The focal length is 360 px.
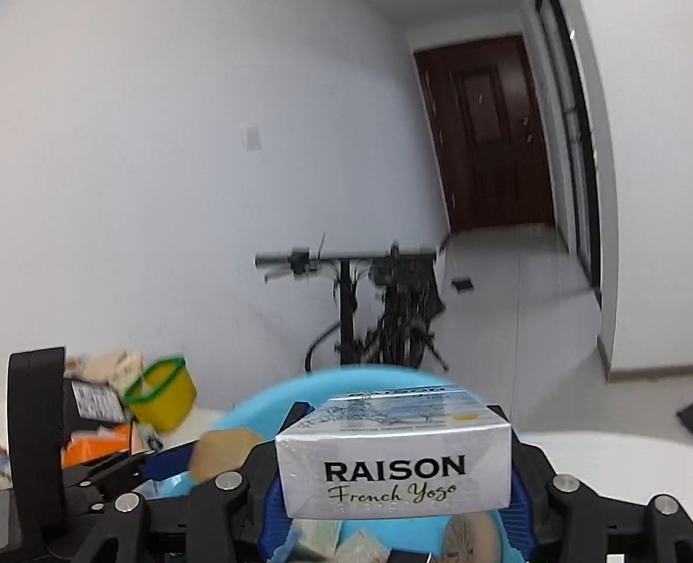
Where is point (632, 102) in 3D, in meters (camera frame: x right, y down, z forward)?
(0.953, -0.668, 0.853)

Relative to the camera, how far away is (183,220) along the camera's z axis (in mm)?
1025

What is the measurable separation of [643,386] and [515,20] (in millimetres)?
3713

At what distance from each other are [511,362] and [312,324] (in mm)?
1008

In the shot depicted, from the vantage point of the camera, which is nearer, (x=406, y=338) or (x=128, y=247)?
(x=128, y=247)

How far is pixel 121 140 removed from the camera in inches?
32.07

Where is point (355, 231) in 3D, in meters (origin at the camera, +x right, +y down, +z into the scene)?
(0.050, -0.277, 2.017)

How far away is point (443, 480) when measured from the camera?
0.071 meters

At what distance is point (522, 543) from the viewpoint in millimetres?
56

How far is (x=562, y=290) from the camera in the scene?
2.196 metres

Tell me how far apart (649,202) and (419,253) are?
913 millimetres

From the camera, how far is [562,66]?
71.32 inches

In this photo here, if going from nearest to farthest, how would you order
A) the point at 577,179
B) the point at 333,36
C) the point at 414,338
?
the point at 414,338 → the point at 333,36 → the point at 577,179

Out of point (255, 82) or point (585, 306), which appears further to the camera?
point (585, 306)

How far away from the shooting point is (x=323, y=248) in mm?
1709

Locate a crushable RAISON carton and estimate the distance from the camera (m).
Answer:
(396, 478), 0.073 m

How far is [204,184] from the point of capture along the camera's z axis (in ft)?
3.615

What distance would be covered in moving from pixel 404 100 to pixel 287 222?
2.213 m
